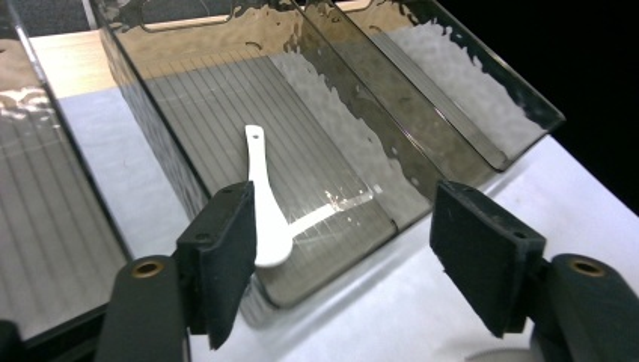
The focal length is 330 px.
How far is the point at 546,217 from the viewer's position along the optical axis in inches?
14.30

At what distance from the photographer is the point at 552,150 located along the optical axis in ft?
1.432

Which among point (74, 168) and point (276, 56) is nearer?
point (74, 168)

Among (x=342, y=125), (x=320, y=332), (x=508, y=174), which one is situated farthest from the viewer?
(x=508, y=174)

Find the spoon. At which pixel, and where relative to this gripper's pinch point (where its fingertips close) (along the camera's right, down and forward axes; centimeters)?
(264, 205), offset (-5.1, 1.1, 13.2)

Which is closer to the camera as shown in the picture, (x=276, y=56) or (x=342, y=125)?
(x=342, y=125)

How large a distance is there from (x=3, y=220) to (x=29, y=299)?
55 mm

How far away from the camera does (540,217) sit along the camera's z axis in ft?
1.182

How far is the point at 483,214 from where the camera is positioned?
3.07 inches

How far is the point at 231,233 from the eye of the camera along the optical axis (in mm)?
79

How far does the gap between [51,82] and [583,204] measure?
57.6 centimetres

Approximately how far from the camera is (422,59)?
430 millimetres

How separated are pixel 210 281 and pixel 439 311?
0.801ft

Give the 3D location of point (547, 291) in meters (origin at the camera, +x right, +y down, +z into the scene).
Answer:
(0.045, 0.022, 0.064)

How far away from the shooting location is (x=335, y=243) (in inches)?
10.40

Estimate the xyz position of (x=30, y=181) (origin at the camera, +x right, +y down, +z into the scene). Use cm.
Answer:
(-19.4, 0.0, 21.8)

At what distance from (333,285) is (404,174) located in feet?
0.339

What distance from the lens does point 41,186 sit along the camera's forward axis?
218mm
